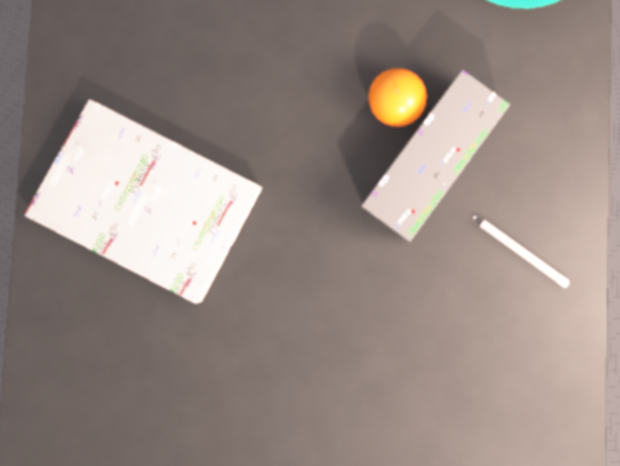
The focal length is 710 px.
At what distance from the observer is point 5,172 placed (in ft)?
6.377

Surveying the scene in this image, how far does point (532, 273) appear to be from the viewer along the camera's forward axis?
2.894 feet

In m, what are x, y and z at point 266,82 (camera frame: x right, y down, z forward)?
(-0.055, -0.196, 0.925)

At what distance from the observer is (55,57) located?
0.958m

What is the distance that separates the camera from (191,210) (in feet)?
2.977

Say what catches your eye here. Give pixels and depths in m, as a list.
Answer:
- box (436,155): 0.829 m
- pen (522,252): 0.874 m
- book (143,202): 0.915 m

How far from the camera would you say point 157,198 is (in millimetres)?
913

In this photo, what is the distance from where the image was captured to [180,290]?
0.908 m

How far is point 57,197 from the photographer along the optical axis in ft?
3.043

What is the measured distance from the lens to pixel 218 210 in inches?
35.57

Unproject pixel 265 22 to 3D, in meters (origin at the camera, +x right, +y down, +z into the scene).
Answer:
(-0.058, -0.275, 0.926)
